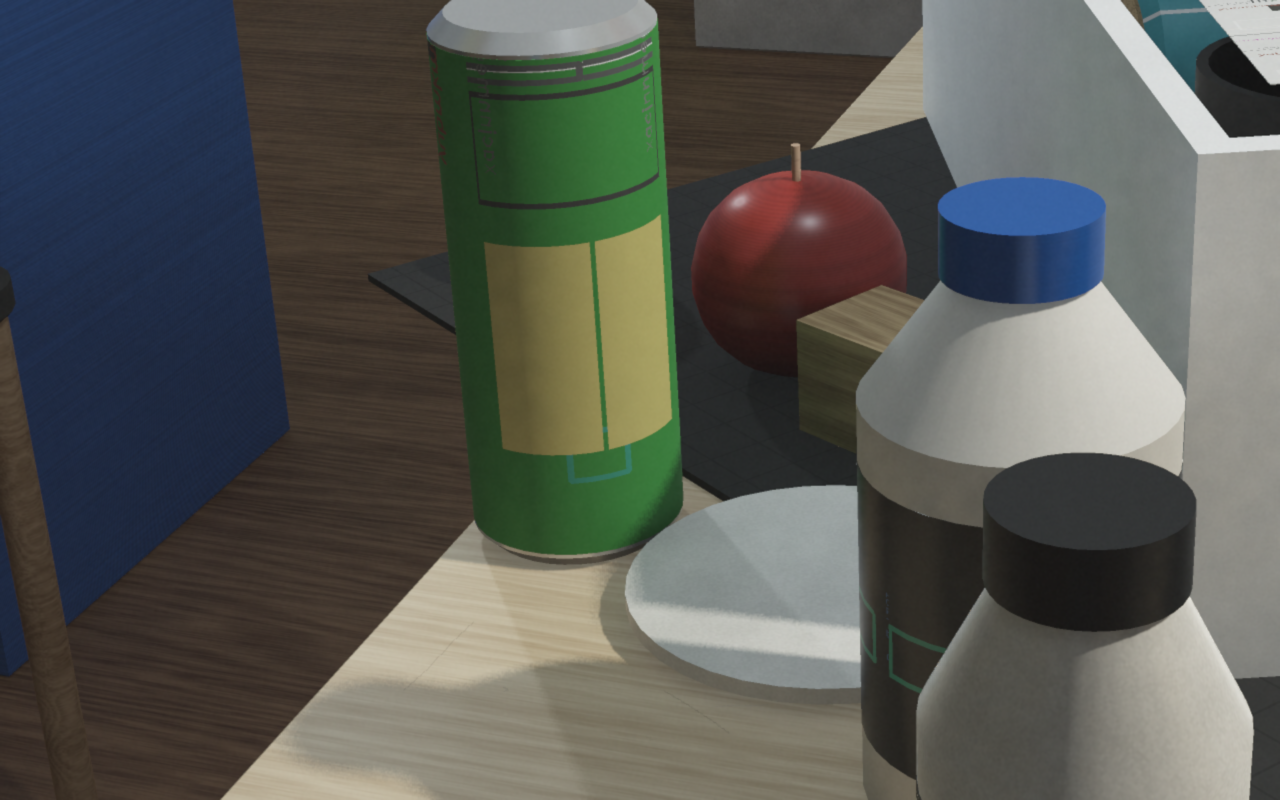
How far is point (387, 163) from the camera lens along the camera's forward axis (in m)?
3.02

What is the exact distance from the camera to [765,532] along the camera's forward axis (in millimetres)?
562

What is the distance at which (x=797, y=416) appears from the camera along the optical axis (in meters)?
0.63

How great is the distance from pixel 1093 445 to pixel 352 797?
0.573ft

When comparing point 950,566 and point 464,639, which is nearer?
point 950,566

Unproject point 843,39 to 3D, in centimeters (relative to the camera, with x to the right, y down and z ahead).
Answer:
(29.3, -51.8, 332.9)

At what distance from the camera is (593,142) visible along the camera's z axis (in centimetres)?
51.9

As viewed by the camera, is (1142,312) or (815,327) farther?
(815,327)

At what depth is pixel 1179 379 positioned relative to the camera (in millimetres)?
476

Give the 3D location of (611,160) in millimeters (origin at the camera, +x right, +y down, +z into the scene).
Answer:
(-6, -54, 522)

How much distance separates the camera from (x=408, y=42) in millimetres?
3532

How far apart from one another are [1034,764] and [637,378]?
9.25 inches

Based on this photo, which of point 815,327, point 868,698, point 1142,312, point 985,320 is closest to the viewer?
point 985,320

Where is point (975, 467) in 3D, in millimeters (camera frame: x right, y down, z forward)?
(59, 12, 409)

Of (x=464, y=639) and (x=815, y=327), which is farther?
(x=815, y=327)

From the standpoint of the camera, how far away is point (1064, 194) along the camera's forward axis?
1.385 feet

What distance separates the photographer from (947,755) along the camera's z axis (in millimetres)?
337

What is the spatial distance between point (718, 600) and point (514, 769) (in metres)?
0.07

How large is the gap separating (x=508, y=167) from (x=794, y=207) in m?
0.13

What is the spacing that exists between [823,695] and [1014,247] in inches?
5.18

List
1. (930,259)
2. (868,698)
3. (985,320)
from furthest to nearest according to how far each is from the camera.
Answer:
(930,259) > (868,698) > (985,320)

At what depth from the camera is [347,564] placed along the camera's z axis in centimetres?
204.5

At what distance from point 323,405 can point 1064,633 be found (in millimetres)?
2062
